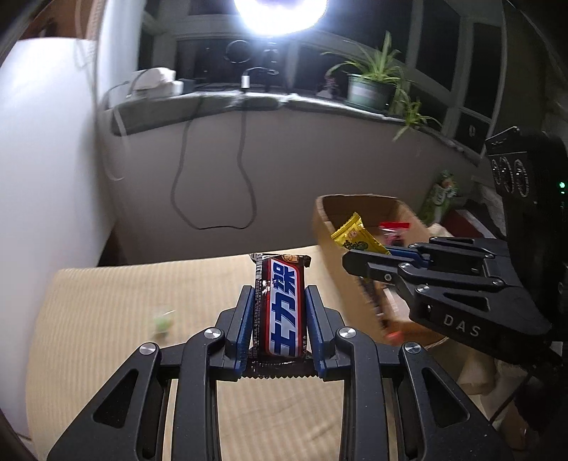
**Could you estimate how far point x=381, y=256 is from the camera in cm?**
13.4 cm.

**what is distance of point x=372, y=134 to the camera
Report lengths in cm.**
56.1 cm.

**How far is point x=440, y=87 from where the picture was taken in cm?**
112.0 cm.

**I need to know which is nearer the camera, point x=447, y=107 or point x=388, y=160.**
Point x=388, y=160.

